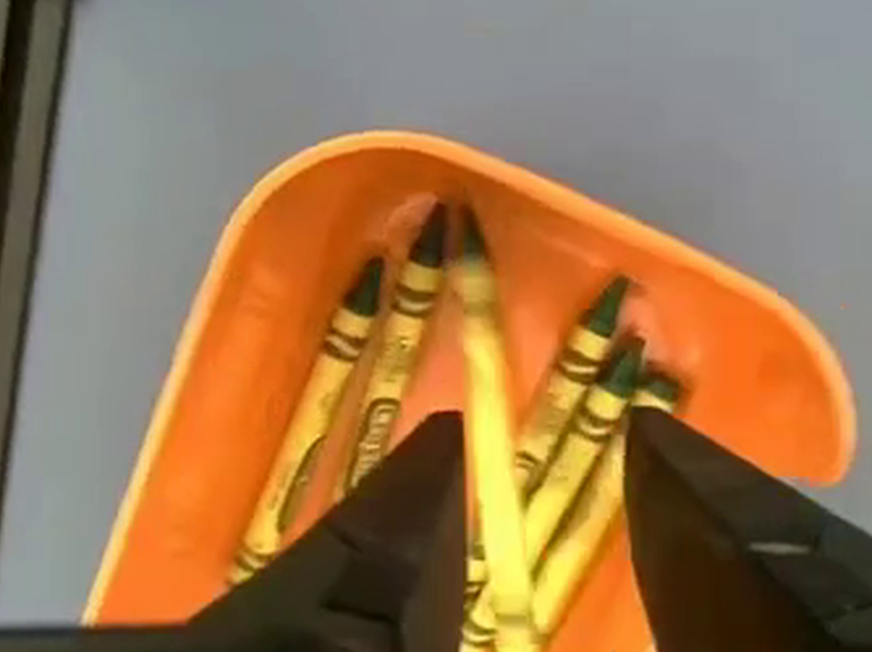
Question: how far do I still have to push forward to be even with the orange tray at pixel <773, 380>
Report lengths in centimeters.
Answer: I'd say 4cm.

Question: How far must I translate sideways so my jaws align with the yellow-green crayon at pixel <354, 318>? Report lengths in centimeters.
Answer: It's 3cm left.

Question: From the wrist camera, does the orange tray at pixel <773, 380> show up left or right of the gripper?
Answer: Right!

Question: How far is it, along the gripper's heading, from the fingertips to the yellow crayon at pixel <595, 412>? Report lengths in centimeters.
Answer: 7cm in the pointing direction.

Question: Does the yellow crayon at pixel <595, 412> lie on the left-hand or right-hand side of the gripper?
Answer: Confirmed: right.

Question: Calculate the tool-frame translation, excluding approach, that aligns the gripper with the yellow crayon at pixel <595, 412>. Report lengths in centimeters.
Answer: It's 2cm right and 3cm down.

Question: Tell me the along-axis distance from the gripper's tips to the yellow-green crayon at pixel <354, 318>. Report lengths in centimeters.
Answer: It's 8cm.

